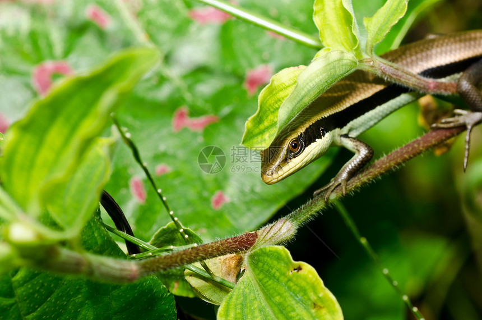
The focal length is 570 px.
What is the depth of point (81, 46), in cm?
24.4
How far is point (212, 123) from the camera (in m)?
0.234
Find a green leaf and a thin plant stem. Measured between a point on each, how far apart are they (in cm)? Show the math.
Green leaf: at (279, 289), depth ≈ 15.0 cm
Thin plant stem: at (157, 191), depth ≈ 16.3 cm
Gap in the image plane ≈ 4.2 cm
Depth gap = 16.3 - 15.0 = 1.3 cm
Straight-line distance = sqrt(gap in the image plane^2 + depth gap^2) = sqrt(4.2^2 + 1.3^2) = 4.4 cm
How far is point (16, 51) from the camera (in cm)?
23.7
